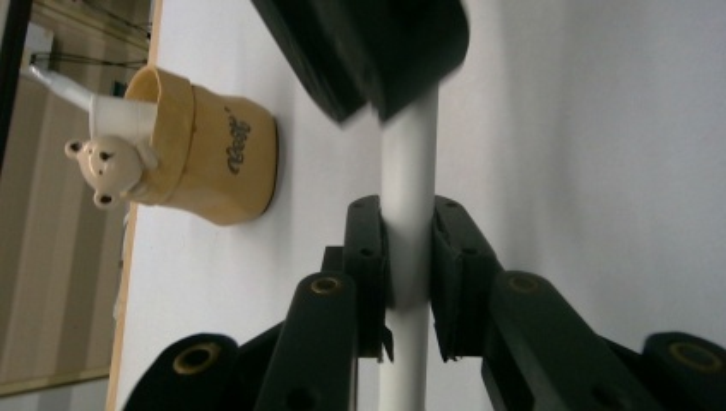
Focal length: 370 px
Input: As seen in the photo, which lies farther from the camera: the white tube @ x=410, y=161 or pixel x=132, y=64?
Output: Looking at the white tube @ x=410, y=161 and pixel x=132, y=64, the one further back is pixel x=132, y=64.
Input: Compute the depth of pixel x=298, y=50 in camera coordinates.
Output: The z-distance from the camera to pixel x=298, y=50 is 8.4 centimetres.
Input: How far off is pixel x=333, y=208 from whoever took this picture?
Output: The picture puts pixel x=333, y=208 at a depth of 20.6 centimetres.
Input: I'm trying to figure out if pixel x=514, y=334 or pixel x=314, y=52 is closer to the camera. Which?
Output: The nearer to the camera, of pixel x=514, y=334 and pixel x=314, y=52, is pixel x=514, y=334.
